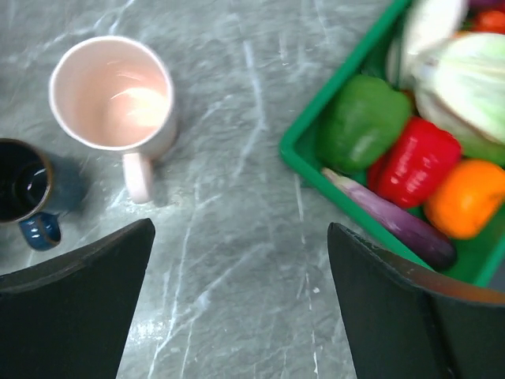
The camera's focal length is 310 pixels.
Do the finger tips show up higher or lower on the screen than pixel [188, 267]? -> Higher.
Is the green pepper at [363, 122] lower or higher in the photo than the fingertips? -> Higher.
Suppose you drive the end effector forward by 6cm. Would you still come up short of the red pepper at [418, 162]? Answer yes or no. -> Yes.
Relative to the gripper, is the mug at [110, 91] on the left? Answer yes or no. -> Yes.
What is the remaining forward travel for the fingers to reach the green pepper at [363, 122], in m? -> 0.149m.
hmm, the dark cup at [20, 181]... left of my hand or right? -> Left.
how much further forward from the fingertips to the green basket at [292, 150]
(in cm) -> 12.3cm.
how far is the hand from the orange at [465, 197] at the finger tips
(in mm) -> 260mm.
